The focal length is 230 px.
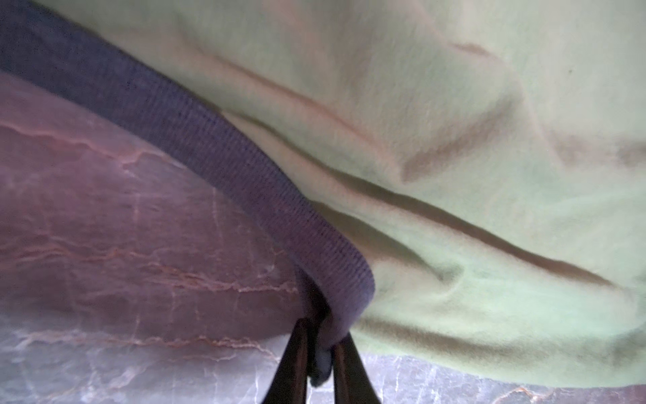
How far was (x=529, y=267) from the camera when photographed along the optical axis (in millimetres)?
110

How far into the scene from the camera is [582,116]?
4.10 inches

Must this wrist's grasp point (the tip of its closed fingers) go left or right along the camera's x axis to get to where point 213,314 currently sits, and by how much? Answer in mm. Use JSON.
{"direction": "left", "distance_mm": 42}

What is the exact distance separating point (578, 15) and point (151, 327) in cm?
20.7

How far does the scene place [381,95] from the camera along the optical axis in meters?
0.079

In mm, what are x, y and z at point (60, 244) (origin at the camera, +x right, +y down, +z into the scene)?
(-81, 13, 70)

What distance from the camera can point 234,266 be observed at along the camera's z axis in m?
0.088

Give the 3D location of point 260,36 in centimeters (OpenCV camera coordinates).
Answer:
(-1.9, -4.7, 7.0)

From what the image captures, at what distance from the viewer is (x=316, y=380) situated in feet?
0.308

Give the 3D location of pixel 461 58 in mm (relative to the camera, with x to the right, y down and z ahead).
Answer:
(50, -47, 80)

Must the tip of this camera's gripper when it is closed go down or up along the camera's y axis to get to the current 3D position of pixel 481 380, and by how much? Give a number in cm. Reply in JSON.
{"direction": "down", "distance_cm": 5.8}

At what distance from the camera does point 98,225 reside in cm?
7.2

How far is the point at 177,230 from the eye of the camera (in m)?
0.079

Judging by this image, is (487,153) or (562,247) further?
(562,247)

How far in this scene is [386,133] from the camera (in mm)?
82

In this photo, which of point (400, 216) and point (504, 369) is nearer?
point (400, 216)

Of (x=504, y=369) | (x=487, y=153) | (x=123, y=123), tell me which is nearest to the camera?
(x=123, y=123)

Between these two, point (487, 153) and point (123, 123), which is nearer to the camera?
point (123, 123)

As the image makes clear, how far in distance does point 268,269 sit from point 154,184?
0.049m

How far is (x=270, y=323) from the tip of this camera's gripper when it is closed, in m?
0.021

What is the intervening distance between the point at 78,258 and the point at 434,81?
132 millimetres

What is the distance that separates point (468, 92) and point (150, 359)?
151 millimetres

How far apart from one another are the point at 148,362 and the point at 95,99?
87mm

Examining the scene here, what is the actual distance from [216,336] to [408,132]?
0.347 feet

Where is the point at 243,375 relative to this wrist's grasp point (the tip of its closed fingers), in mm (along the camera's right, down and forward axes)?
(-33, 20, 4)

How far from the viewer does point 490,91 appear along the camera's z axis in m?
0.084

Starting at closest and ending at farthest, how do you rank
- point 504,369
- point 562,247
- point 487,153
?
point 487,153 → point 562,247 → point 504,369
